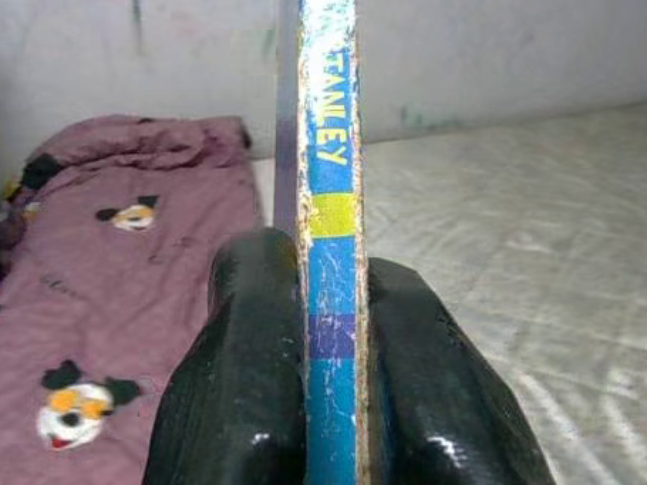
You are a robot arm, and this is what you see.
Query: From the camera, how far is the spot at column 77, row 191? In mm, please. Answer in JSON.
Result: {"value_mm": 1139}
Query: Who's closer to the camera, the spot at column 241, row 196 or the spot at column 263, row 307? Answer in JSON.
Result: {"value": "spot at column 263, row 307"}
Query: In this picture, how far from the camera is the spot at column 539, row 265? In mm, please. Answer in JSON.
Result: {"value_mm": 900}
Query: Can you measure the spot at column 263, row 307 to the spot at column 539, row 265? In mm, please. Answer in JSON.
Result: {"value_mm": 894}
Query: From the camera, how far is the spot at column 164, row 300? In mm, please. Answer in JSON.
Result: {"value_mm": 822}
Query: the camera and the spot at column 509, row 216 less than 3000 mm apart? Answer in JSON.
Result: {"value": true}
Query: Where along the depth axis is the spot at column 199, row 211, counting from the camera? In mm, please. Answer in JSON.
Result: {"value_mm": 1044}
